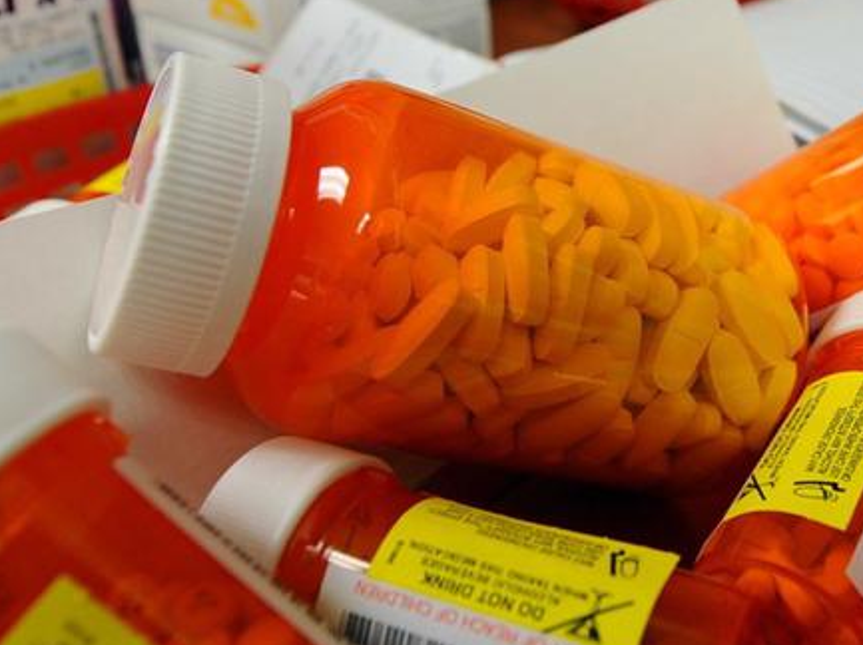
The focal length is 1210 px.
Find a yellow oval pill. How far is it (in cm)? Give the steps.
Pixel: (485, 303)
Edges: (479, 361), (485, 247)
Apparent size = sqrt((485 - 479)^2 + (361 - 247)^2) = 114 px
Physical size ≈ 1.8 cm
Distance from the camera = focal length * physical size / apparent size = 1210 * 1.8 / 114 = 19.1 cm
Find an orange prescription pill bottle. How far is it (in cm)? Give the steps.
Pixel: (443, 283)
Edges: (120, 206), (790, 373)
Apparent size = sqrt((790 - 120)^2 + (373 - 206)^2) = 690 px
Physical size ≈ 11.3 cm
Distance from the camera = focal length * physical size / apparent size = 1210 * 11.3 / 690 = 19.8 cm
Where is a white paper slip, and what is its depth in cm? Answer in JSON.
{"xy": [48, 311], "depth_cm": 20.7}
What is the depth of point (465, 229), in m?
0.19
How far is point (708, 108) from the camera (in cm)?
28.8
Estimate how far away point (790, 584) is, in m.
0.17
